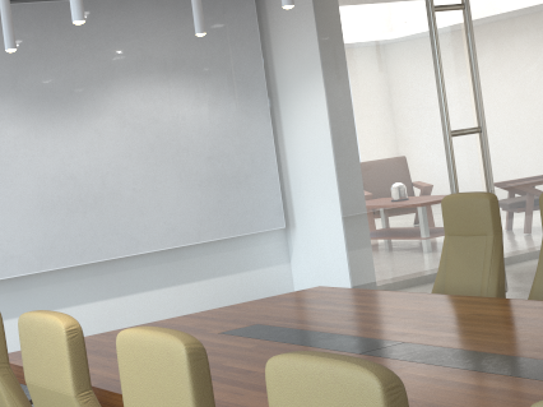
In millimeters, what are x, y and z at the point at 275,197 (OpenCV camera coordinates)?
(39, -66, 11625)

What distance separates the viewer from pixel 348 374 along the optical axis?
2.42 m

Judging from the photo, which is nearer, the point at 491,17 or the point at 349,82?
the point at 491,17

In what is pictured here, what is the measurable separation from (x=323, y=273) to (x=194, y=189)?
1.57 metres

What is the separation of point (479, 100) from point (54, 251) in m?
3.98

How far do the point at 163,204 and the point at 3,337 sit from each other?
21.5 ft

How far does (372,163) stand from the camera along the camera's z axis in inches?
416

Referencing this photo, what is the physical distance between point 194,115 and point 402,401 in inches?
350

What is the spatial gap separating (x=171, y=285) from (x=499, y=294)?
488cm

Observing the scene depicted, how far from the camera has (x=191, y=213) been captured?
11.1m

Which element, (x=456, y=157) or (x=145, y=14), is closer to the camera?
(x=456, y=157)

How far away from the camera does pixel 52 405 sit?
3882mm

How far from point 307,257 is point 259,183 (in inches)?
36.0

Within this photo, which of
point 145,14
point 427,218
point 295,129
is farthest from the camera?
point 295,129

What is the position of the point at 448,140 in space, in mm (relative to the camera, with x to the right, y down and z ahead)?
(1425, -512, 9426)

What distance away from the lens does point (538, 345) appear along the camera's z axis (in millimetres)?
4871

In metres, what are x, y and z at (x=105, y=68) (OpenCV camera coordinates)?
(-1.57, -1.28, 10.58)

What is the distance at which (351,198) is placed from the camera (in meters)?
10.9

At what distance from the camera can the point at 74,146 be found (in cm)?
1039

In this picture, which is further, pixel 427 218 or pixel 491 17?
pixel 427 218

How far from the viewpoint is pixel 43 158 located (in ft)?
33.5

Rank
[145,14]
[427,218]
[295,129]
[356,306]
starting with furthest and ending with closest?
[295,129] > [145,14] > [427,218] > [356,306]

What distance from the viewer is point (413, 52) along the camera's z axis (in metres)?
9.90
